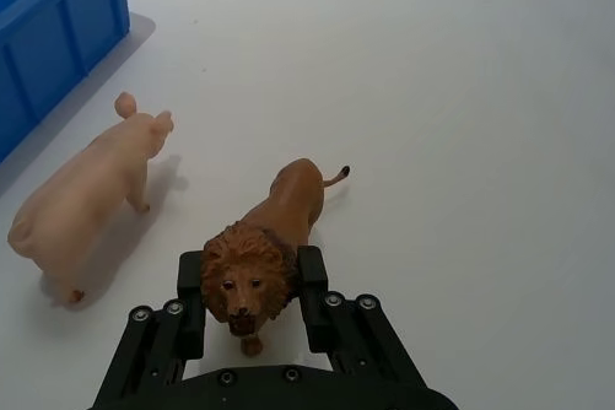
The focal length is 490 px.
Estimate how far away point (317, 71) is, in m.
0.323
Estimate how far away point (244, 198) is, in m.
0.250
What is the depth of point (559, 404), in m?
0.185
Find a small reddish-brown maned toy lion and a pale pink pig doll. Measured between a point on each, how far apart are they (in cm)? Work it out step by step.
Small reddish-brown maned toy lion: pixel (248, 262), depth ≈ 15.9 cm
Pale pink pig doll: pixel (58, 227), depth ≈ 18.2 cm
Gap in the image plane ≈ 7.2 cm
Depth gap = 18.2 − 15.9 = 2.3 cm
Straight-line distance = √(gap in the image plane² + depth gap²) = √(7.2² + 2.3²) = 7.6 cm
